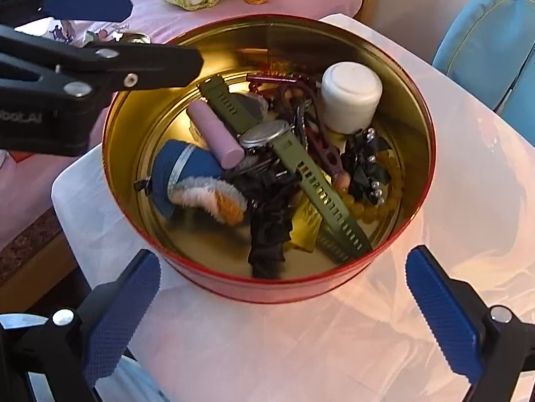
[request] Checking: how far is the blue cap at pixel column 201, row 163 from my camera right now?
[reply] 0.233 meters
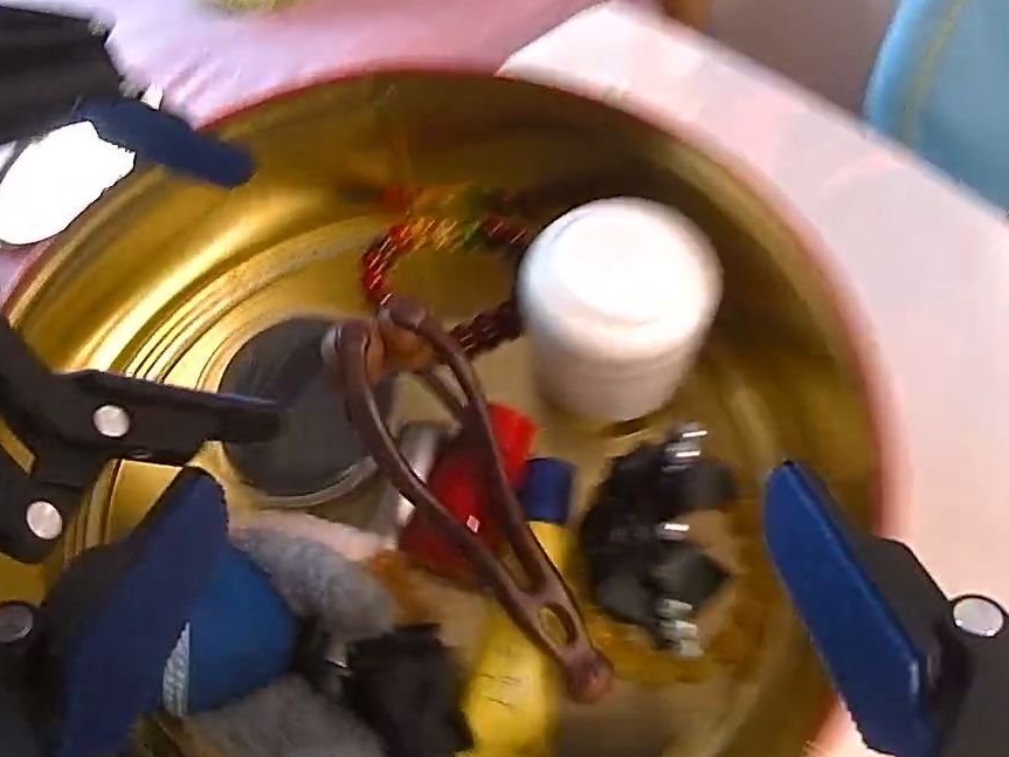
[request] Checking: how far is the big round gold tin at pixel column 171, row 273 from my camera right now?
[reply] 0.264 meters
